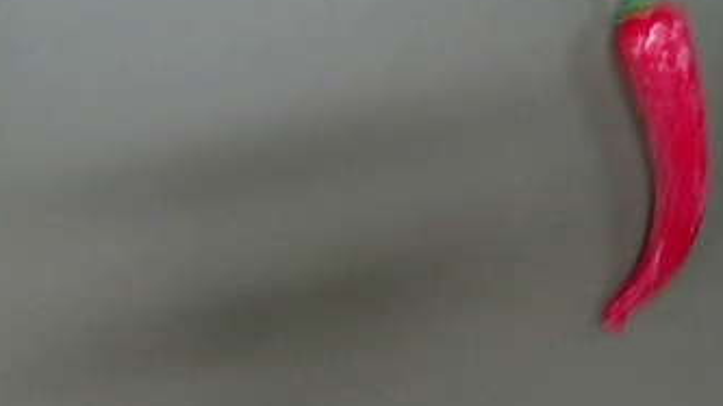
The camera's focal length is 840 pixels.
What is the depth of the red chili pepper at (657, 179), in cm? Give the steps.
Physical size ≈ 14.1 cm
Opposite edges: (653, 295), (665, 2)
Size in the image = sqrt((665 - 653)^2 + (295 - 2)^2) = 293 px
Distance = focal length * physical size / size in the image = 840 * 14.1 / 293 = 40.4 cm
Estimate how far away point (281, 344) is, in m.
0.43
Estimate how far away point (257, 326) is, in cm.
43.2
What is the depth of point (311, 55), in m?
0.40
